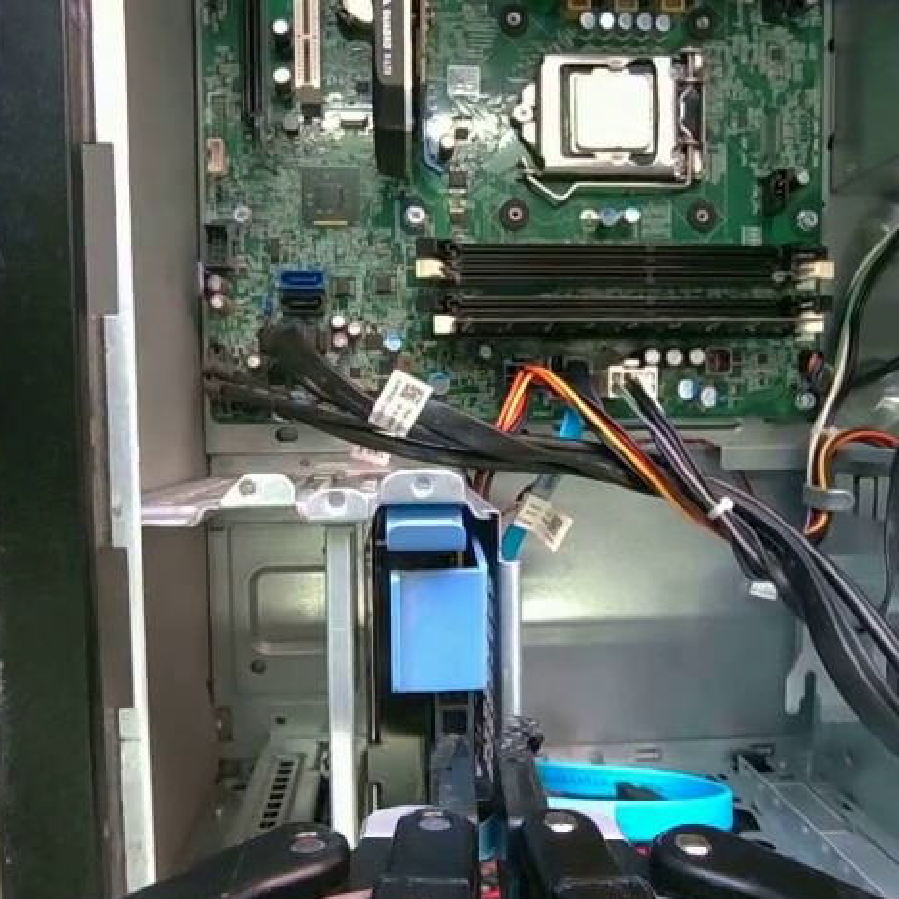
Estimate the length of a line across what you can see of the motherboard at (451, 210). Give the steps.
Physical size ≈ 24.5 cm
Edges: (203, 210), (821, 210)
Size in pixels = 821 - 203 = 618 px
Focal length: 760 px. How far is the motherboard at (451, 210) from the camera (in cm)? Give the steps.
Depth = focal length * physical size / size in pixels = 760 * 24.5 / 618 = 30.1 cm
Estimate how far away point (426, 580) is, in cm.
16.1
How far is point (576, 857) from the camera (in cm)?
9.9
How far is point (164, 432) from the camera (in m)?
0.236
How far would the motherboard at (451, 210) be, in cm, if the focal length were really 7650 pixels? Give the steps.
Depth = focal length * physical size / size in pixels = 7650 * 24.5 / 618 = 303.3 cm
